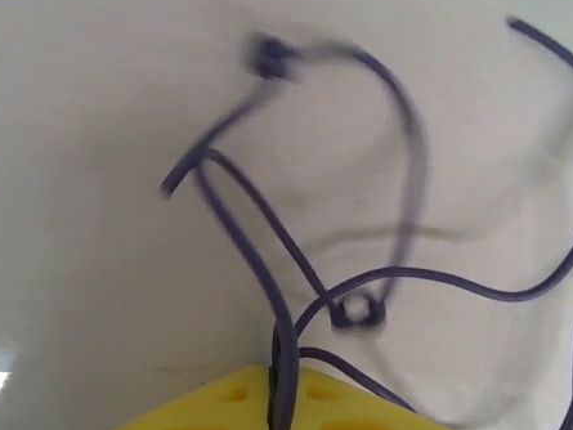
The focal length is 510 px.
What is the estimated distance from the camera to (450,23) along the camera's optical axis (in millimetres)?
98

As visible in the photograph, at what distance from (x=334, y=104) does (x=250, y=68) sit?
0.017 meters

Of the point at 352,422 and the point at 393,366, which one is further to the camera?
the point at 393,366

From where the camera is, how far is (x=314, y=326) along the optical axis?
10.0cm

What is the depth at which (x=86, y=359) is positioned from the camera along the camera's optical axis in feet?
0.298

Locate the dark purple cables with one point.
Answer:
(281,362)

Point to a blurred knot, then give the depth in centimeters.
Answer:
(271, 56), 9.1 centimeters

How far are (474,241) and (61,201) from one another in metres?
0.080

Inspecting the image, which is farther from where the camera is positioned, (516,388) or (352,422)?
(516,388)

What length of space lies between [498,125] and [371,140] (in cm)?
2.7

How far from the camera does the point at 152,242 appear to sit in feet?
0.297

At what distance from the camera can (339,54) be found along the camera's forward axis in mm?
94

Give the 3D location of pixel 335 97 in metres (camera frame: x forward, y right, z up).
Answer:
(0.095, 0.009, 0.022)

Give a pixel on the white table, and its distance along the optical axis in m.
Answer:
(26, 156), 0.084 m

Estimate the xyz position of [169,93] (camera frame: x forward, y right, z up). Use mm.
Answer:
(88, -21, 21)

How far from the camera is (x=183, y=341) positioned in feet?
0.309

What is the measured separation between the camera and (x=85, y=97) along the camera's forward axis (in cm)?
8.5

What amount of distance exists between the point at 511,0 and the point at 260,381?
3.42 inches

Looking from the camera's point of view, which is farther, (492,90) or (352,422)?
(492,90)

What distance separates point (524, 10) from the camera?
10.1 centimetres
